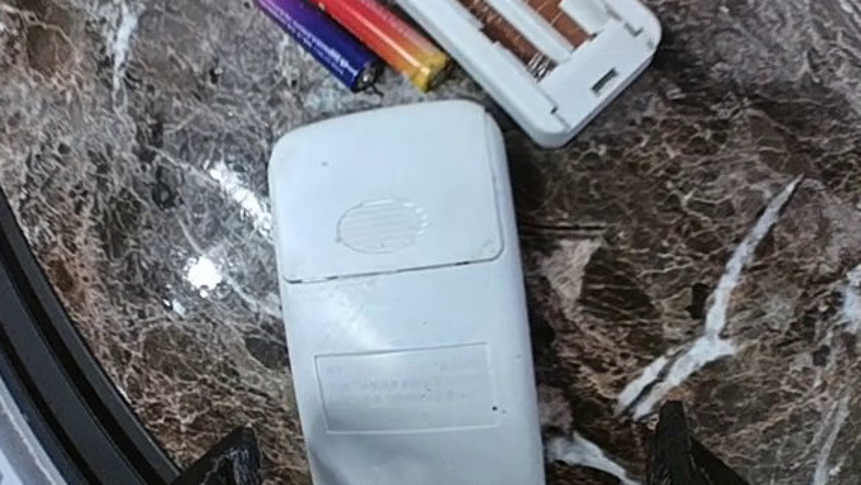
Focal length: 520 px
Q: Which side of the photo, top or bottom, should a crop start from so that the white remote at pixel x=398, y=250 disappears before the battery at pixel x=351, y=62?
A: Bottom.
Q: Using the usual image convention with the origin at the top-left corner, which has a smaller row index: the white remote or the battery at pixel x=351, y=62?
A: The battery.
